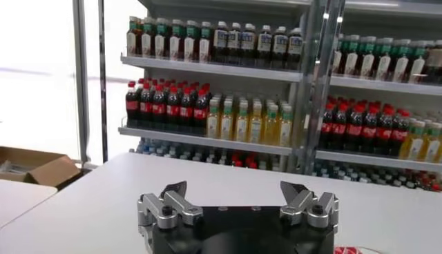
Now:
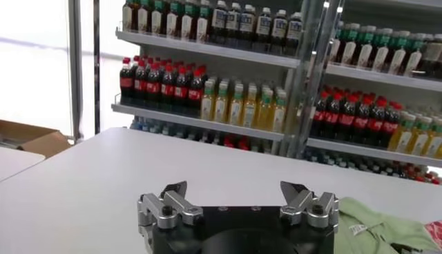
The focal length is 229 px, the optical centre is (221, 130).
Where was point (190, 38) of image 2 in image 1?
[193, 59]
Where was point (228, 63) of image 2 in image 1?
[231, 80]
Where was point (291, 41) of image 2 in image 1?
[292, 55]
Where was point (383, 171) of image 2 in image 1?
[396, 180]
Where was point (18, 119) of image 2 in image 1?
[27, 145]
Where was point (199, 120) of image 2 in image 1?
[205, 138]
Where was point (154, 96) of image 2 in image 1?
[160, 117]
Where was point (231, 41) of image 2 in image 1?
[233, 59]
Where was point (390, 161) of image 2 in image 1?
[402, 169]
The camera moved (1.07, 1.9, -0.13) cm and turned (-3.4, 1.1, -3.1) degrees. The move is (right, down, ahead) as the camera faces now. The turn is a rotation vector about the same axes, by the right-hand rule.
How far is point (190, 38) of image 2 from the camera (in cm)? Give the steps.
Match in image 1: (193, 59)
Lens distortion: small
Without the rotation = (193, 59) rotated by (3.4, -1.1, 3.1) degrees = (192, 42)
Parallax in y = 42 − 38 = 4 px, too small to triangulate
Depth by eye ≈ 109.3 cm
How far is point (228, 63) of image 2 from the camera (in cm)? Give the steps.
Match in image 1: (231, 80)
Lens distortion: small
Without the rotation = (231, 80) rotated by (3.4, -1.1, 3.1) degrees = (230, 66)
Parallax in y = 66 − 63 = 3 px, too small to triangulate
Depth by eye ≈ 137.7 cm
